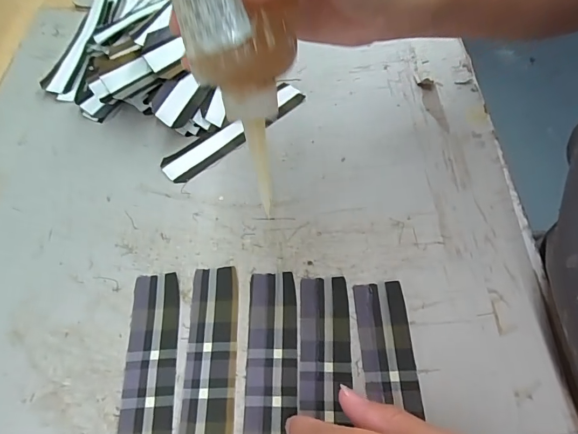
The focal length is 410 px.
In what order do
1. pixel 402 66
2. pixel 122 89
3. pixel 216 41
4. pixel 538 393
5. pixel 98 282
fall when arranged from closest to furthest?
pixel 216 41
pixel 538 393
pixel 98 282
pixel 122 89
pixel 402 66

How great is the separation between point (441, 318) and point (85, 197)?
28.3 centimetres

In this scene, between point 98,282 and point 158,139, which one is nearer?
point 98,282

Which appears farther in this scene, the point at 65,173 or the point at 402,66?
the point at 402,66

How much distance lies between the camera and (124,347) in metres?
0.265

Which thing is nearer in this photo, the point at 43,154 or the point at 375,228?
the point at 375,228

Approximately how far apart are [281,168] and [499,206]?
6.75 inches

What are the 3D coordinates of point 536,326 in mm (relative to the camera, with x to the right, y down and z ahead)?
(158, 70, 260)

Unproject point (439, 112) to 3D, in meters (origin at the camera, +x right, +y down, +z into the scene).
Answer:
(0.131, -0.091, 0.355)

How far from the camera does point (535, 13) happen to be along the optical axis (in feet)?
0.898

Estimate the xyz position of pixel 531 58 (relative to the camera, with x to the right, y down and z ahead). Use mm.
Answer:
(240, -156, 403)

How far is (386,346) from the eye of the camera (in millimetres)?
259

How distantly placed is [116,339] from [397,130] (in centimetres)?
27.0

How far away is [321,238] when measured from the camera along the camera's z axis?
30.2 centimetres

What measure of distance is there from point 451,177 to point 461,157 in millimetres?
22

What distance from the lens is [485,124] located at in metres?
0.350

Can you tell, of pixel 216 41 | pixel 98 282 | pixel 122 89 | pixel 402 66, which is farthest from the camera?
pixel 402 66

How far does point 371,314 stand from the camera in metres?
0.271

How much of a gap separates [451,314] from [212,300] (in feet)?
0.523

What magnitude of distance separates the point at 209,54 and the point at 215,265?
150 mm

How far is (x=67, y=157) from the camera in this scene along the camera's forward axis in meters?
0.349

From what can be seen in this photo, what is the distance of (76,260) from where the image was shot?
298 mm

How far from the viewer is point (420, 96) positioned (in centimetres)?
36.5
